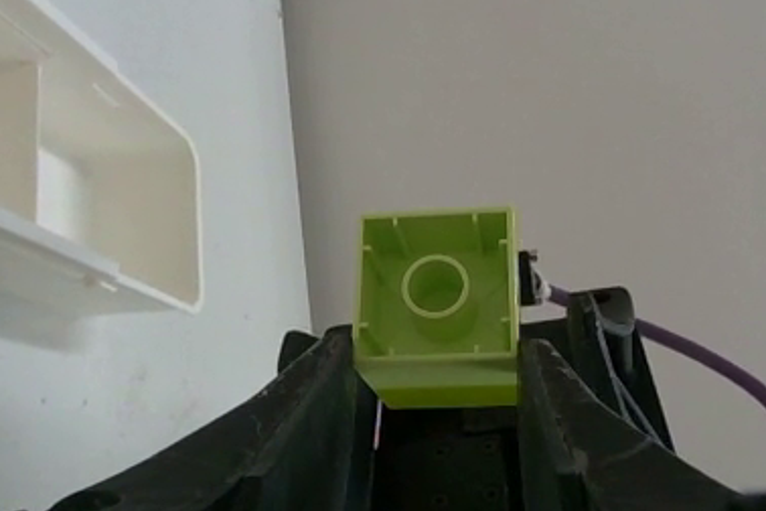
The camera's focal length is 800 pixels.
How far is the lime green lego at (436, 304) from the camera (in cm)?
17.8
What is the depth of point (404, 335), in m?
0.160
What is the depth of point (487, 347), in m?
0.158
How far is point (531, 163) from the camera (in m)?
0.856
